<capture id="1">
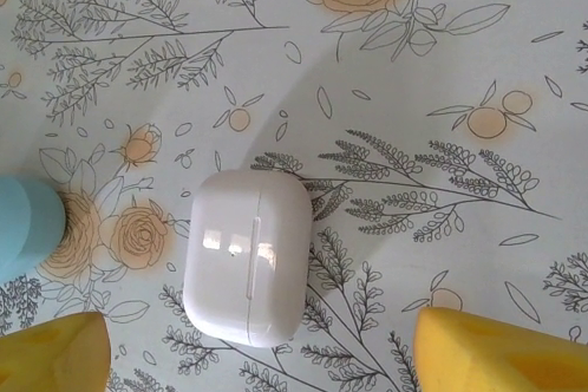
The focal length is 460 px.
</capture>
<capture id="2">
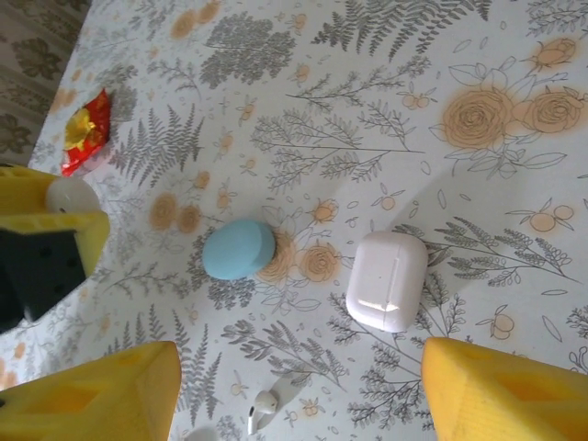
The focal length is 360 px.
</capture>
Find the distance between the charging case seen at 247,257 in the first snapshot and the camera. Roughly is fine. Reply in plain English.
Looks like 15 cm.
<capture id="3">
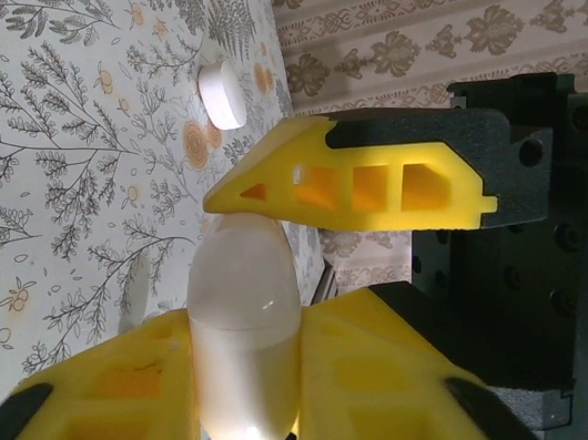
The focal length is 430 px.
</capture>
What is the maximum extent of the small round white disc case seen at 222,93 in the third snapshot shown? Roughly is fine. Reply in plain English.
I'd put the small round white disc case seen at 222,93 in the third snapshot shown at 6 cm.
